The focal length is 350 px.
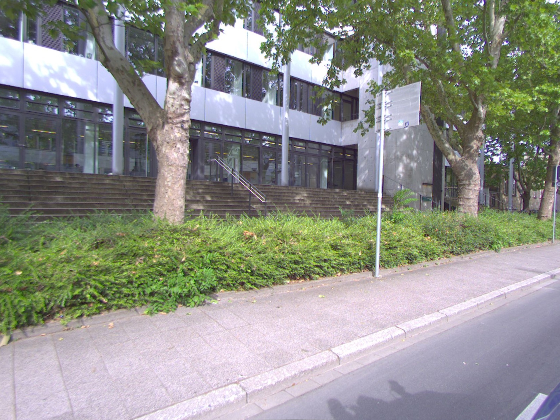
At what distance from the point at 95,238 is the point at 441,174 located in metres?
24.0

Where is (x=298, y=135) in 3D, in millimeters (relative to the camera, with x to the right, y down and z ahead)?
(1185, -4602, 22248)

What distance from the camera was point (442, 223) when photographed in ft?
30.3

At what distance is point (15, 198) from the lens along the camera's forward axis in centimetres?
921

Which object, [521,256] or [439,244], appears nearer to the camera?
[439,244]

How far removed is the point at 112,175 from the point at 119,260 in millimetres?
8820

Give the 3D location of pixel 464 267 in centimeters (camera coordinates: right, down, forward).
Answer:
(430, 128, 792)

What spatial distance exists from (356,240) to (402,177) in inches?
644

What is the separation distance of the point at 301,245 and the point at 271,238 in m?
0.56

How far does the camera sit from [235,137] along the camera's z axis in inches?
813

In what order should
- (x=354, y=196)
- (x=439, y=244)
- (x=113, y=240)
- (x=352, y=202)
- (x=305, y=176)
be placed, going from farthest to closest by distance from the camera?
1. (x=305, y=176)
2. (x=354, y=196)
3. (x=352, y=202)
4. (x=439, y=244)
5. (x=113, y=240)

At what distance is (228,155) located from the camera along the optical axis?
20.9m

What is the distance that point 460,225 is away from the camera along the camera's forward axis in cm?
978

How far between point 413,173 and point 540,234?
8.98 metres

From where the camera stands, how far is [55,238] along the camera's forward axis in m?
4.30

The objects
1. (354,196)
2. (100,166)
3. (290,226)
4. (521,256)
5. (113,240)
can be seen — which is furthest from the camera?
(354,196)

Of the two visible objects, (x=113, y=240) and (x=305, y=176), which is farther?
(x=305, y=176)

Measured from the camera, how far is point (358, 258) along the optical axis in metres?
6.72

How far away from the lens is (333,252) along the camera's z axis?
6.11 metres

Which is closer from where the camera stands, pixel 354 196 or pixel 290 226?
pixel 290 226

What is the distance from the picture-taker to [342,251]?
6509 mm

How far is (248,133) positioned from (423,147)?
12.0 m

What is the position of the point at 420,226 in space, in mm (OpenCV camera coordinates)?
(3724, 414, 9011)
